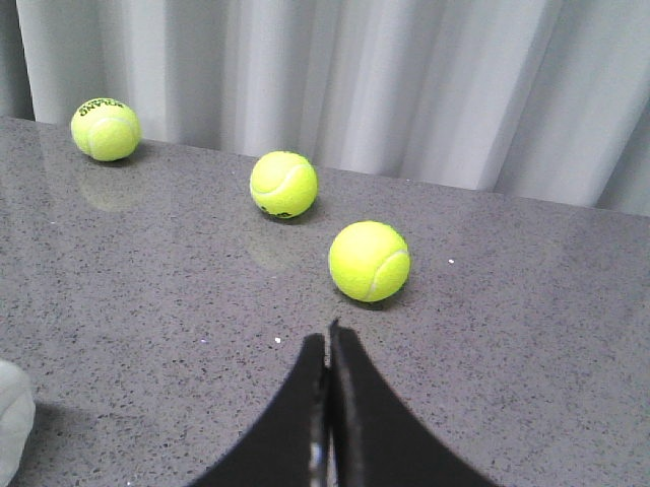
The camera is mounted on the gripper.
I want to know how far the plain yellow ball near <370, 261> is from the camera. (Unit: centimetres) Close to 38.7 centimetres.
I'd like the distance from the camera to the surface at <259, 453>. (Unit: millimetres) Depth: 69 millimetres.
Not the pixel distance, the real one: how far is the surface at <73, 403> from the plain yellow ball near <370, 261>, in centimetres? Roughly 22.0 centimetres.
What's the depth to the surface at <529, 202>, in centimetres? That's 63.0 centimetres.
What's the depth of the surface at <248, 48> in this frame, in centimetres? The surface at <248, 48> sits about 56.1 centimetres away.
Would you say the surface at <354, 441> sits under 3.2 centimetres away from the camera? no
